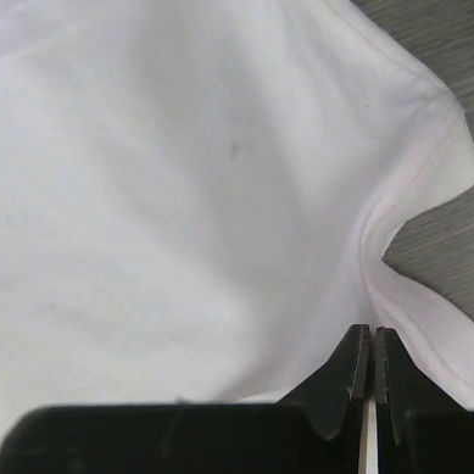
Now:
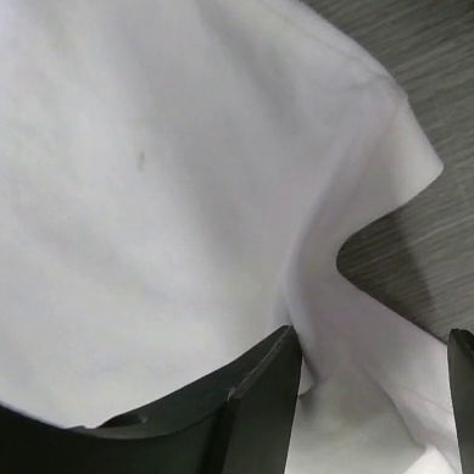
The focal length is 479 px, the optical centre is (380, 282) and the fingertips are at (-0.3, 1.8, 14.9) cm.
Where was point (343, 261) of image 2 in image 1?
[396, 245]
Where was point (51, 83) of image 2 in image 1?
[167, 79]
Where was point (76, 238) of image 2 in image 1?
[169, 214]
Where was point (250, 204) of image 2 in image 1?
[324, 194]
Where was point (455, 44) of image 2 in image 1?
out of view
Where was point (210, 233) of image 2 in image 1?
[288, 217]
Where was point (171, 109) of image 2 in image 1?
[264, 108]
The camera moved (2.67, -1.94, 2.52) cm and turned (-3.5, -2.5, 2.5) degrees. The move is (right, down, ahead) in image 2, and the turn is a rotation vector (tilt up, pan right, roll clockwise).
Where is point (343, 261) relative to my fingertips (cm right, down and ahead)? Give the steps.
Match in image 1: (396, 245)
Lens distortion: small
Without the rotation = (396, 245) rotated by (3.5, 2.5, -2.5) degrees = (415, 214)
Shift in x = 415 - 343 = 72 px
Pixels from centre = 415 - 380 = 35 px
Depth = (focal length * move right - pixels from centre * move ahead) / shift = (479 * 2.67 - 35 * 2.52) / 72 = (1278.93 - 88.2) / 72 = 1190.73 / 72 = 16.5 cm
Right of the camera = (x - centre x) * depth / focal length = (343 - 380) * 16.5 / 479 = -1.3 cm
Down from the camera = (y - centre y) * depth / focal length = (261 - 282) * 16.5 / 479 = -0.7 cm
From the fingertips = (right, down, depth) - fingertips = (-1.3, -0.7, 16.5) - (-0.3, 1.8, 14.9) = (-1.0, -2.5, 1.6) cm
Between the fingers? no
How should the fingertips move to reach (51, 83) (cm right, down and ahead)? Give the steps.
Match in image 1: (167, 79)
Lens distortion: small
Without the rotation = (167, 79) rotated by (3.5, 2.5, -2.5) degrees = (177, 57)
Shift in x = 177 - 51 = 126 px
Pixels from centre = 177 - 380 = -203 px
Depth = (focal length * move right - pixels from centre * move ahead) / shift = (479 * 2.67 - (-203) * 2.52) / 126 = (1278.93 - (-511.56)) / 126 = 1790.49 / 126 = 14.2 cm
Right of the camera ~ -9.9 cm
Down from the camera ~ -6.0 cm
From the fingertips = (right, down, depth) - fingertips = (-9.9, -6.0, 14.2) - (-0.3, 1.8, 14.9) = (-9.6, -7.8, -0.7) cm
Between the fingers? no
